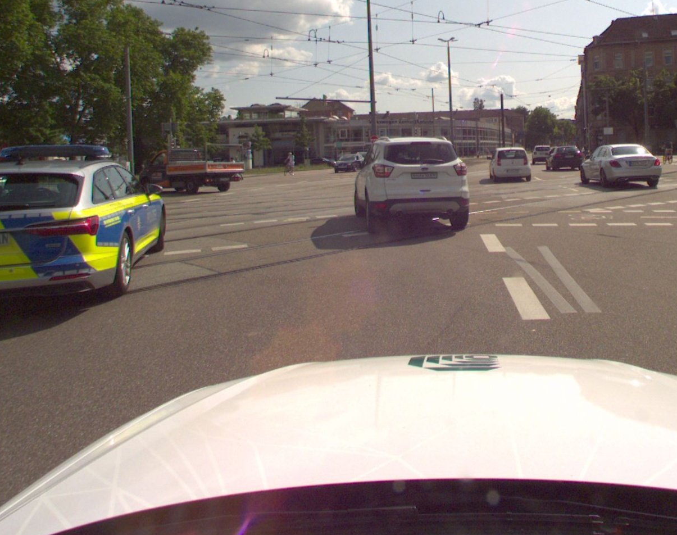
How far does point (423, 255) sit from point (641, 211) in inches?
238

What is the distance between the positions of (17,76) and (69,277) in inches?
2023

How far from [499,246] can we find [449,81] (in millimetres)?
56325

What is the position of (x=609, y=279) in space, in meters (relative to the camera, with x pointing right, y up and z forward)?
(3.04, -0.17, 5.85)

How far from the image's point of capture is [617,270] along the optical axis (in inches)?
239

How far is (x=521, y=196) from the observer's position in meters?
15.0

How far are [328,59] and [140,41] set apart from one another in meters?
42.1

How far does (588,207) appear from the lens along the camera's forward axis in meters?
11.6

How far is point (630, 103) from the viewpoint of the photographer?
6653cm

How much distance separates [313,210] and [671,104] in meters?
64.1

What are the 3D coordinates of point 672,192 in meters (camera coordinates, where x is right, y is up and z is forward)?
(9.43, 1.90, 13.91)

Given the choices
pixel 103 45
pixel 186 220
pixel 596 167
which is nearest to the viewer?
pixel 186 220

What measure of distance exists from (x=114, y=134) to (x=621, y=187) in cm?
5910

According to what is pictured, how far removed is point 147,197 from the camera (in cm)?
813

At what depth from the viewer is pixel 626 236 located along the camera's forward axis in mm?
8042

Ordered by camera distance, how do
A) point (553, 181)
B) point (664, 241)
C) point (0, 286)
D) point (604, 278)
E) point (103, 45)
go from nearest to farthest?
point (0, 286)
point (604, 278)
point (664, 241)
point (553, 181)
point (103, 45)

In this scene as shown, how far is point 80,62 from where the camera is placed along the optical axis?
53740 mm

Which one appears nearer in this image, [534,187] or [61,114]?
[534,187]

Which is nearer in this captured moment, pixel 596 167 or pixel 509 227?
pixel 509 227

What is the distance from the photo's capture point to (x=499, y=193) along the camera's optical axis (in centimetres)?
1669

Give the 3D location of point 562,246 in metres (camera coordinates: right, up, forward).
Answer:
(3.25, 0.25, 7.59)

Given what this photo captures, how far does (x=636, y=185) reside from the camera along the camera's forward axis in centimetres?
1671

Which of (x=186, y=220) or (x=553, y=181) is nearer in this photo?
(x=186, y=220)
